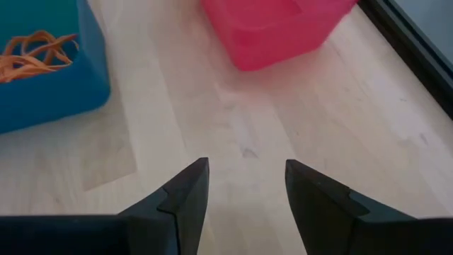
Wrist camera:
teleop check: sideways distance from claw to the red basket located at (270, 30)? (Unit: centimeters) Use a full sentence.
Seen from the wrist camera, the red basket located at (270, 30) is offset from the fingertips by 2.4 cm right.
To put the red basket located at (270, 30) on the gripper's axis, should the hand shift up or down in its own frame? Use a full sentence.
To aim directly at the red basket located at (270, 30), the end effector must shift, in its own frame, up.
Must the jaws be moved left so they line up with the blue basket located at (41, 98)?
Yes
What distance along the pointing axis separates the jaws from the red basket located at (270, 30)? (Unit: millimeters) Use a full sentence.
The approach depth from the fingertips to the red basket located at (270, 30) is about 110 mm.
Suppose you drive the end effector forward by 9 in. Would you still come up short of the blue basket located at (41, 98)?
No
